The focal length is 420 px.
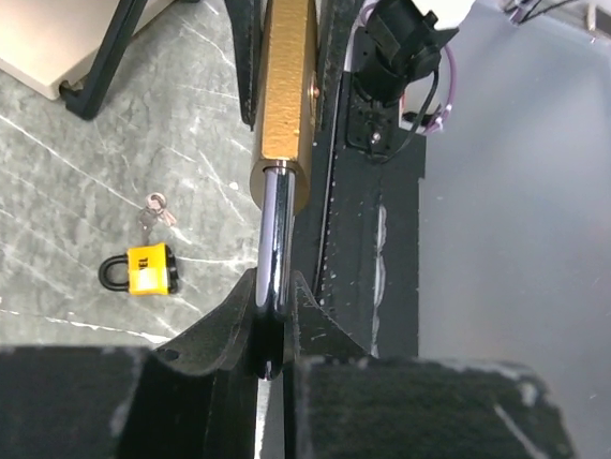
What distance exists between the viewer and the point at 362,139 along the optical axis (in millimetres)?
524

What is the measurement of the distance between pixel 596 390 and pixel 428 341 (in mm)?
235

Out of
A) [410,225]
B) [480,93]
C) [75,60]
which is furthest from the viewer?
[480,93]

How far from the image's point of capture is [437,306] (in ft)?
1.594

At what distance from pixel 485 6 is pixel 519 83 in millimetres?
153

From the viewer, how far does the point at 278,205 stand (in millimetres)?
105

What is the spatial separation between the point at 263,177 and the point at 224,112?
1.355ft

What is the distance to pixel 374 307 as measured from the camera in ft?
1.514

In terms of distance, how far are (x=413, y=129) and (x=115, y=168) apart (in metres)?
0.335

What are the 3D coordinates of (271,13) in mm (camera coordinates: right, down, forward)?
(-9, -56, 107)

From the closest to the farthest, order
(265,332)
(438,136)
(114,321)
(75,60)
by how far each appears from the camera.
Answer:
(265,332), (114,321), (75,60), (438,136)

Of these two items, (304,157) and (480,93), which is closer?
(304,157)

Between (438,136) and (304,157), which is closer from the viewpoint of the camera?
(304,157)

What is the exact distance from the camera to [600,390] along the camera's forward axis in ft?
1.698

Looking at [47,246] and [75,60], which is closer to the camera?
[47,246]

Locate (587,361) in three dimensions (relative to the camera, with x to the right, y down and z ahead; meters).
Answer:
(0.350, 0.164, 0.526)

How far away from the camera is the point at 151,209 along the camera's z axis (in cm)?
42.5

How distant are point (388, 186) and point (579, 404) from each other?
343 millimetres

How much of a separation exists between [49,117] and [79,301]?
0.198 metres

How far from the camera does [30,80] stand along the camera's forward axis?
0.403 metres

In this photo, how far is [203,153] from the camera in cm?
46.4

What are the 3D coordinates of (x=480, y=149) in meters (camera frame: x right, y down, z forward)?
(0.245, -0.112, 0.591)

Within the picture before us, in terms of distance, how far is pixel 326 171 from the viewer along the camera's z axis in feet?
1.667
